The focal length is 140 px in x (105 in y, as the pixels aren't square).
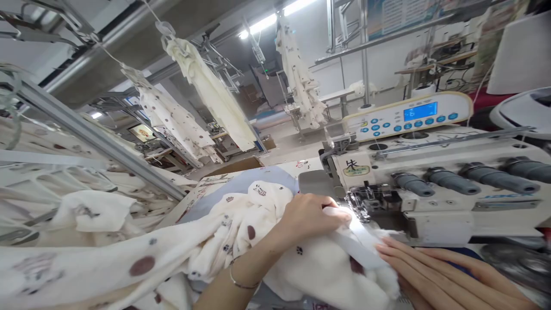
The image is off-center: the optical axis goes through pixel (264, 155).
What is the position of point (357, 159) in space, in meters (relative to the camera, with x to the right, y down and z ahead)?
(0.135, 0.008, 0.196)

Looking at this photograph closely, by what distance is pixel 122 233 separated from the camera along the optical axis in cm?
31.3

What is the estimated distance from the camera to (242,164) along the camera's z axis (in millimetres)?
1336

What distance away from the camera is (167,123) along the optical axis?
1207 millimetres

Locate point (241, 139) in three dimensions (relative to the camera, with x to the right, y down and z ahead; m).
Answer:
(-0.196, -0.187, 1.161)

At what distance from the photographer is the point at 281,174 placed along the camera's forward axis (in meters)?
0.634

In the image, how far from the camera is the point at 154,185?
2.594ft

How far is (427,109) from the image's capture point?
0.707 feet

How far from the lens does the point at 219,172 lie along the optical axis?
1.354 metres

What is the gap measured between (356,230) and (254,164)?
1.137 m

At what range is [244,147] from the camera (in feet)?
3.973

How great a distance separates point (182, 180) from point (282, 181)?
714 mm

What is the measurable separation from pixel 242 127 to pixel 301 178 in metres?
0.883

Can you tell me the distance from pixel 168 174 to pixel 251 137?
0.698 meters

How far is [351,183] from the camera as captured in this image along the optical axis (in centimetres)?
21.0

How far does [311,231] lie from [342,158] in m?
0.139

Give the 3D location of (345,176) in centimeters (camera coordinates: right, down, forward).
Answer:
(12.5, 4.3, 20.8)
